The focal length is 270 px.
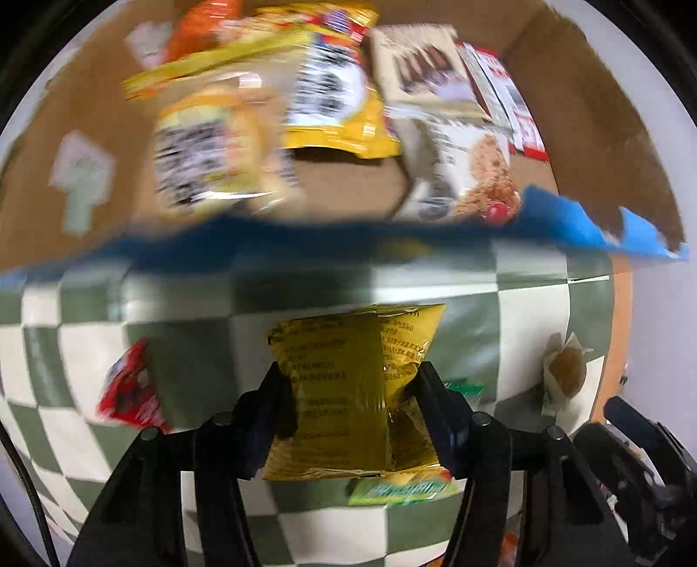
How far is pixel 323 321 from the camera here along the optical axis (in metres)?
0.10

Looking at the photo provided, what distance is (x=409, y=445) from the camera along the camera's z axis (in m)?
0.09

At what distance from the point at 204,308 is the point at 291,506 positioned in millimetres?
140

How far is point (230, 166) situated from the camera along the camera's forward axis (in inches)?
3.78

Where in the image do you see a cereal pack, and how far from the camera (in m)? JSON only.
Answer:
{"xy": [470, 174], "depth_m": 0.119}

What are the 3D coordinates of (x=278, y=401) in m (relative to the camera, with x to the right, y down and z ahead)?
(-0.026, 0.037, 0.086)

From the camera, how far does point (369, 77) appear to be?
131mm

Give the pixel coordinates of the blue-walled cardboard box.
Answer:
[305,235]

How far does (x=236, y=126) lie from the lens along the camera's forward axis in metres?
0.09

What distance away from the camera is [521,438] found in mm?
61

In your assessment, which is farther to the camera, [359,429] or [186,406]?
[186,406]

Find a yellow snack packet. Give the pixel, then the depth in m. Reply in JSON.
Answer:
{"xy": [344, 392], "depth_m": 0.085}

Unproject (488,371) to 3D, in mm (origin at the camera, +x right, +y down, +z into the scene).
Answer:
(85, 46, 146)

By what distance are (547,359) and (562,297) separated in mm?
48

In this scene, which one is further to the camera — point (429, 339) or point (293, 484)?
point (293, 484)

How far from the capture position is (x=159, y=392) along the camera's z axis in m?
0.12

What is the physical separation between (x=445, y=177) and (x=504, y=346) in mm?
108

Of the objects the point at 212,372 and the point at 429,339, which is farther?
the point at 212,372

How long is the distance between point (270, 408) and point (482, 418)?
6.7 centimetres

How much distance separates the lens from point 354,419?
8.2 cm
